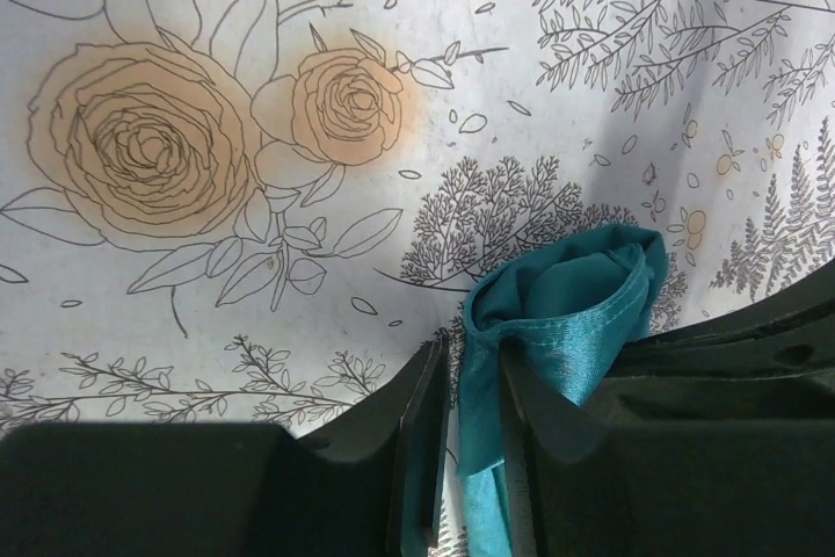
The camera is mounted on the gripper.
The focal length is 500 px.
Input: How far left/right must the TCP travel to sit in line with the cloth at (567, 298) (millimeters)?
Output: 27 mm to the right
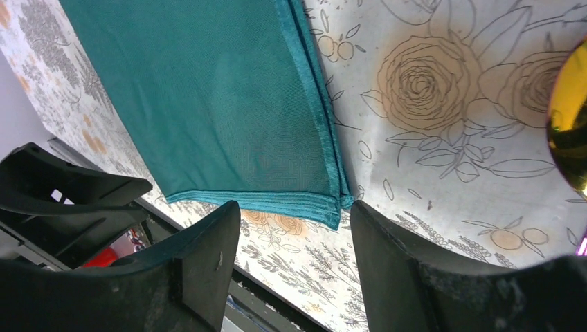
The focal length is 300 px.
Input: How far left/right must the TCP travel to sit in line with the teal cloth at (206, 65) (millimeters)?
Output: 58 mm to the left
